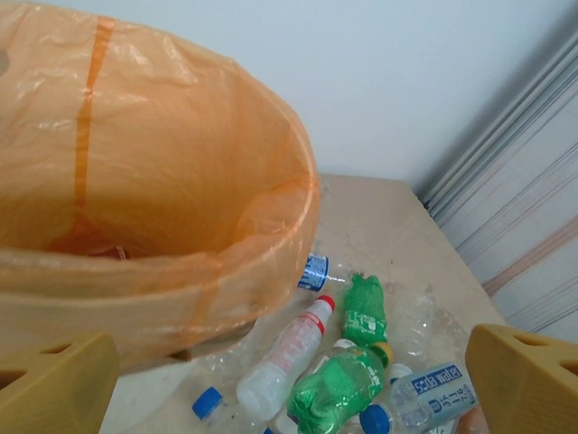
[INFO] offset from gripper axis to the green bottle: right: 6.5 cm, then down: 25.5 cm
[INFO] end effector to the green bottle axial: 18.8 cm
